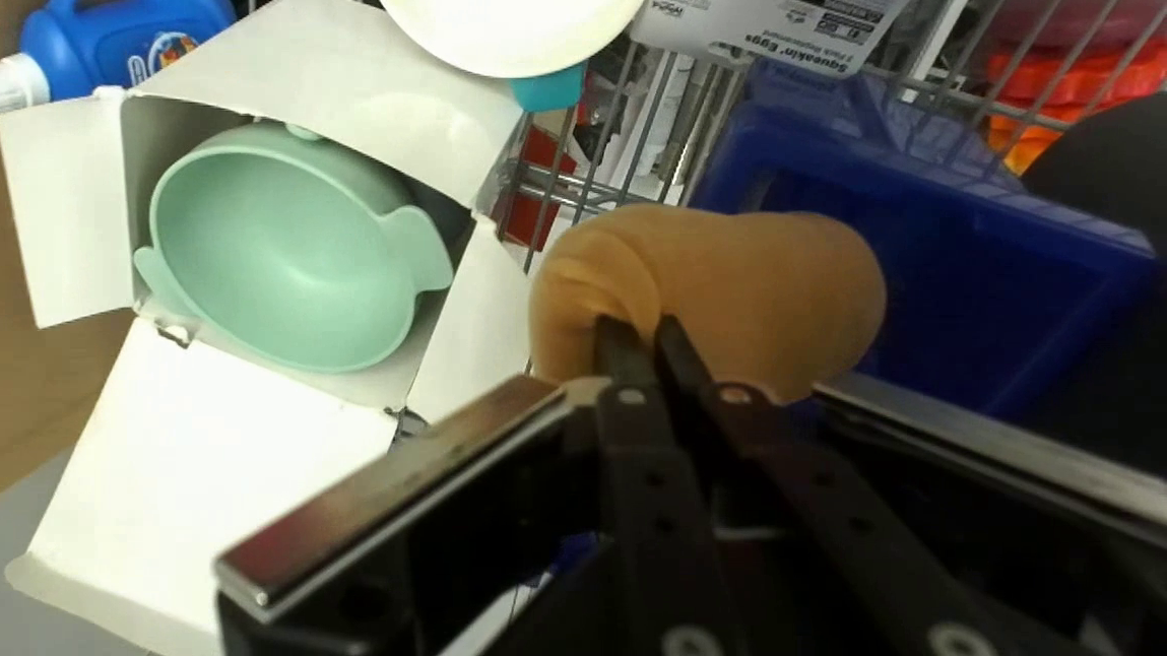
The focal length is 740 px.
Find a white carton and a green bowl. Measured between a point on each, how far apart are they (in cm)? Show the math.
White carton: at (225, 434), depth ≈ 35.8 cm
Green bowl: at (294, 256), depth ≈ 35.2 cm
Gap in the image plane ≈ 9.2 cm
Depth gap = 35.8 − 35.2 = 0.6 cm
Total distance = √(gap in the image plane² + depth gap²) = √(9.2² + 0.6²) = 9.2 cm
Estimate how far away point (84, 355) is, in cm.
45.8
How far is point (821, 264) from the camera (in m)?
0.186
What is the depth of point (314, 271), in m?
0.355
